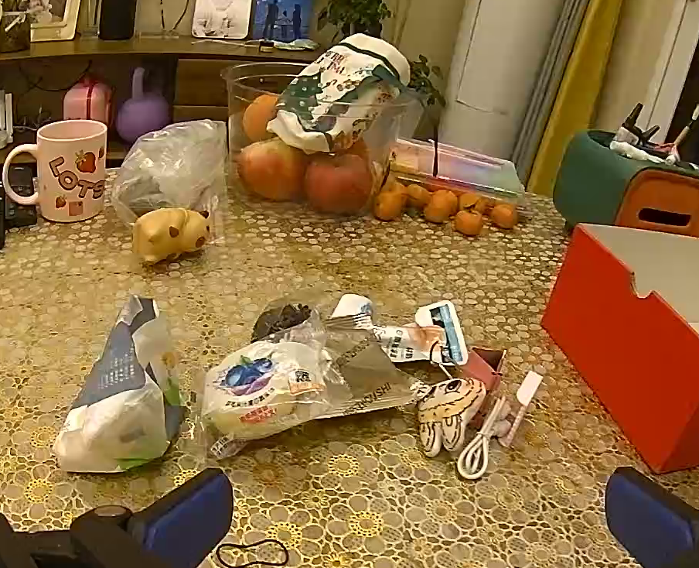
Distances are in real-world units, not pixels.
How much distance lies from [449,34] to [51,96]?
1.404 m

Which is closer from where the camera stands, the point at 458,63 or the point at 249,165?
the point at 249,165

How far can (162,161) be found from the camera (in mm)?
564

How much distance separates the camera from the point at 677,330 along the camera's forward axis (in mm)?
363

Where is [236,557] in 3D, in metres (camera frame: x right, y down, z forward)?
(-0.065, 0.145, 0.284)

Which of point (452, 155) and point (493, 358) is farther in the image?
point (452, 155)

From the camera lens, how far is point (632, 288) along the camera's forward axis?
16.43 inches

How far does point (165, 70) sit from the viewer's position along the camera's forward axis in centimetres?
164.1

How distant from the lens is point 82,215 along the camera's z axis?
0.587 meters

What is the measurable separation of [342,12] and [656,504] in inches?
76.86

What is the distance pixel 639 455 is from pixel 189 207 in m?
0.478

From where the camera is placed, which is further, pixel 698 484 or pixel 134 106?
pixel 134 106

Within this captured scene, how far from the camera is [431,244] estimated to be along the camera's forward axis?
0.661 m

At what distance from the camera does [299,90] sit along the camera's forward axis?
2.150ft

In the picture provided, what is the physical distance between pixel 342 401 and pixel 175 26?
6.207 feet

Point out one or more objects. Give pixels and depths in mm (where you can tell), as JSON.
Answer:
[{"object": "coiled white cable", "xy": [481, 451]}, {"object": "striped plush toy", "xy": [450, 412], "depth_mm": 366}, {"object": "silver wrapper", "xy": [365, 374], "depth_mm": 387}, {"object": "round blueberry-print packet", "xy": [260, 389], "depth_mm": 337}]

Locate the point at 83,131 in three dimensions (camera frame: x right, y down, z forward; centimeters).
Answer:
(-30.7, -17.7, 60.1)

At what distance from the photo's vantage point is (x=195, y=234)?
53.8 cm
